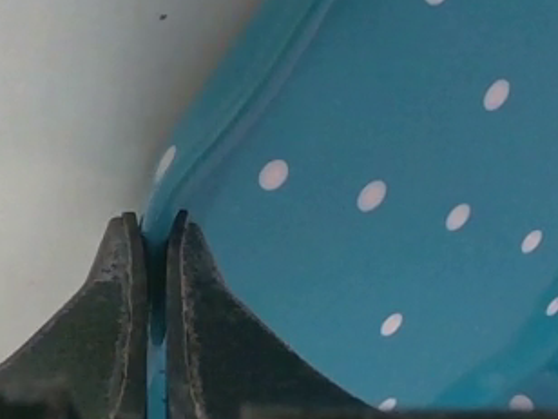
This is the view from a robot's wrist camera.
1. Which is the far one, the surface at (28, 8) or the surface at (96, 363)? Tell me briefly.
The surface at (28, 8), it's more distant.
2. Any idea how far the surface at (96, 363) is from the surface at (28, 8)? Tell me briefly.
roughly 78 mm
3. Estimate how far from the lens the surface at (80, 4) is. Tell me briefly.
Looks like 137 mm.
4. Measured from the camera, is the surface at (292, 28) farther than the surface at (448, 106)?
No
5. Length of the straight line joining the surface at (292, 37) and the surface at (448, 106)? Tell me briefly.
About 49 mm, straight-line.
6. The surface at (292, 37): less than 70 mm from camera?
No
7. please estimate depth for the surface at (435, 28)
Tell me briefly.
163 mm or so.
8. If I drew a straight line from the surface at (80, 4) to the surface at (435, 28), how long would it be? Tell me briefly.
That's roughly 72 mm.
